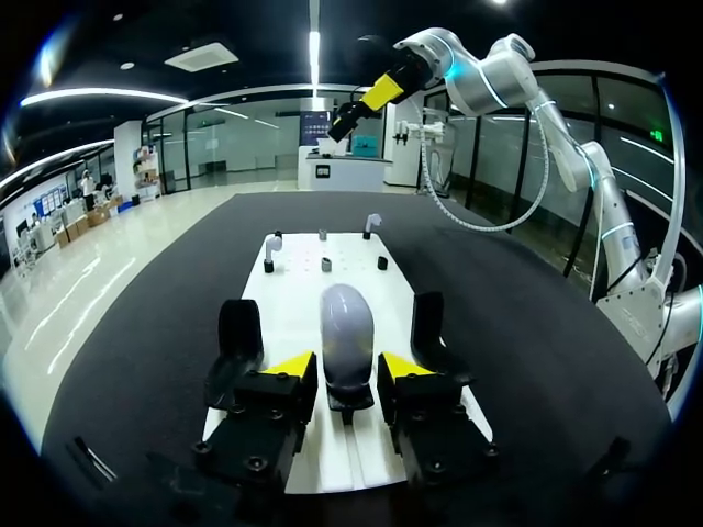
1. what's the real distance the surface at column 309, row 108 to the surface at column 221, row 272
14.8 ft.
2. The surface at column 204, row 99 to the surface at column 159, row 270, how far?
18.9 ft.
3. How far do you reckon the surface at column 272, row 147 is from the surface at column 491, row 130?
13.6 ft.
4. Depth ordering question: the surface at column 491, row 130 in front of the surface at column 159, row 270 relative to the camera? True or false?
False.
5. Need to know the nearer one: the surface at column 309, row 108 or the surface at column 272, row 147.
The surface at column 309, row 108.
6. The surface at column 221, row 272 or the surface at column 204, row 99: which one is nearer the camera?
The surface at column 221, row 272.
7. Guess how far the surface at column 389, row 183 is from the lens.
14.5 ft.
